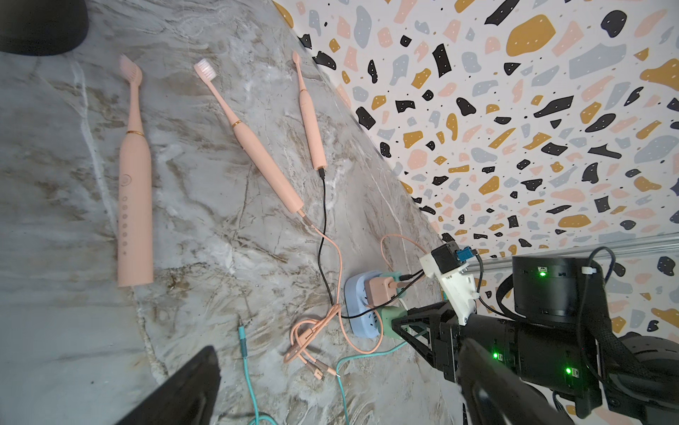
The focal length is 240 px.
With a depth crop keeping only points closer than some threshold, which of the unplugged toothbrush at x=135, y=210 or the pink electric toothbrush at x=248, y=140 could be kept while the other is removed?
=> the unplugged toothbrush
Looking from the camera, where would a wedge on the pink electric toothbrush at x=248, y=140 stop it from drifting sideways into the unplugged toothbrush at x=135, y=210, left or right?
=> left
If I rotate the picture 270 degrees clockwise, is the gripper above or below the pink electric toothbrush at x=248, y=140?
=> above
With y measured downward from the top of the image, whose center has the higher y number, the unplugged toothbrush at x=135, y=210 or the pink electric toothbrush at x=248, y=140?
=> the unplugged toothbrush
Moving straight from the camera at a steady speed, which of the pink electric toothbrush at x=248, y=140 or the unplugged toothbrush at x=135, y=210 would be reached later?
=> the pink electric toothbrush
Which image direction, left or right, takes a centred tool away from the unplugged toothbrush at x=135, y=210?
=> right
